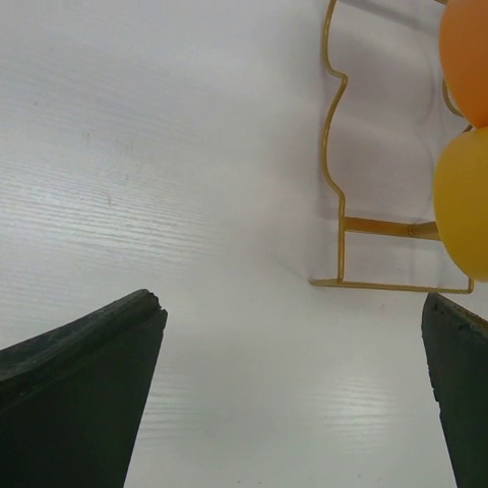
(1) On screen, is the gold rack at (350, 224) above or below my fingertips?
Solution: The gold rack at (350, 224) appears above the fingertips in the shot.
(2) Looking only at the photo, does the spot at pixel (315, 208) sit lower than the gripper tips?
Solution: No.
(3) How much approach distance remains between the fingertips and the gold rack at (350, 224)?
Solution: Along the tool axis, the gold rack at (350, 224) sits beyond the tool tip by 6.4in.
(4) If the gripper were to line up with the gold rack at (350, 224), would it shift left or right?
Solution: To grasp the gold rack at (350, 224), the jaws have to slide right.
